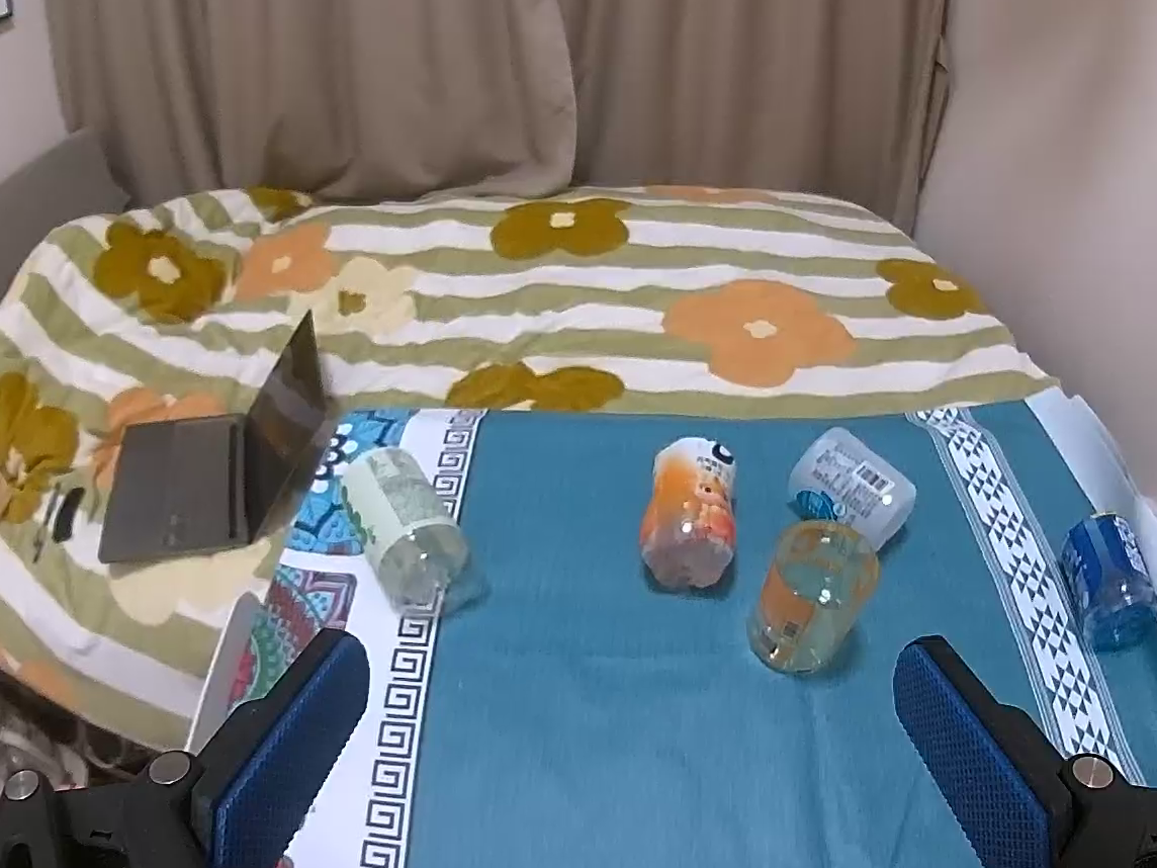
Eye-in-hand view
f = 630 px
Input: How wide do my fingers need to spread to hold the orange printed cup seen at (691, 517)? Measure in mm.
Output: Approximately 55 millimetres.
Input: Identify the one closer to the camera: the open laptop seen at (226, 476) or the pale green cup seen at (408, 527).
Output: The nearer one is the pale green cup.
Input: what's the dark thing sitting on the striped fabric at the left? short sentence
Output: It's an open laptop.
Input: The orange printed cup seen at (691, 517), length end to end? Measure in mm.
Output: I'd guess 101 millimetres.
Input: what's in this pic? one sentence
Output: Several plastic cups or bottles sit on a teal cloth between two gripper fingers, with a laptop, a floral striped cover and beige curtains behind.
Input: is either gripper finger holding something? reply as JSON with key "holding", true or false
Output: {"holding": false}
